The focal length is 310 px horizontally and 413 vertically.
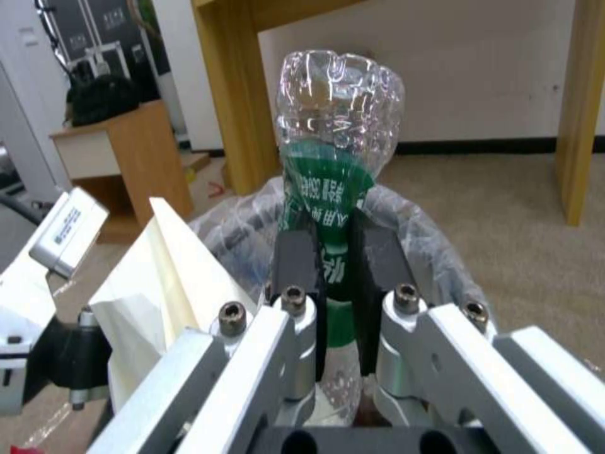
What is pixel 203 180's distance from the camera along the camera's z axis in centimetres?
196.0

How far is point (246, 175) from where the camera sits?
1617 millimetres

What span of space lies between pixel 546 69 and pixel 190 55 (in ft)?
6.50

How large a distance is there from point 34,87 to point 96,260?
1.22m

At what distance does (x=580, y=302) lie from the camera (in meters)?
0.68

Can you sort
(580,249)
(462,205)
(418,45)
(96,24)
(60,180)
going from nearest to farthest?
(580,249), (462,205), (418,45), (60,180), (96,24)

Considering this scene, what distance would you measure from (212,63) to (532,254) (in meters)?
1.33

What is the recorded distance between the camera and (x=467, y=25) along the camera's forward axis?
1.23 meters

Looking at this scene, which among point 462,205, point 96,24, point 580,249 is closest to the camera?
point 580,249

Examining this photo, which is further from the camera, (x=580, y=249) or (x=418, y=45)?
(x=418, y=45)

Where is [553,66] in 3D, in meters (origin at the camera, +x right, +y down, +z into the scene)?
(0.932, -0.450, 1.135)

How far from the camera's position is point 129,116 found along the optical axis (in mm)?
1319

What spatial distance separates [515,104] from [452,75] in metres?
0.26

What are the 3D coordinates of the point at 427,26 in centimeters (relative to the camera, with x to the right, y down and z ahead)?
(53.4, -64.3, 130.4)

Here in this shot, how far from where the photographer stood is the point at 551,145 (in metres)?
1.21

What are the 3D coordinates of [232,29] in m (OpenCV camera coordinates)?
(-0.338, -0.714, 1.474)

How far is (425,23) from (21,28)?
2.36 meters

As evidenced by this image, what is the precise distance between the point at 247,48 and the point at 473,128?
112.0 cm

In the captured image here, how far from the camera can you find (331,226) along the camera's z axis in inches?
4.86

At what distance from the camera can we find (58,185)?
205.7cm

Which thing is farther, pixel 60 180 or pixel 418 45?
pixel 60 180

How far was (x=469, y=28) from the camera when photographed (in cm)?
122.8

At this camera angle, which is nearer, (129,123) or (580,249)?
(580,249)
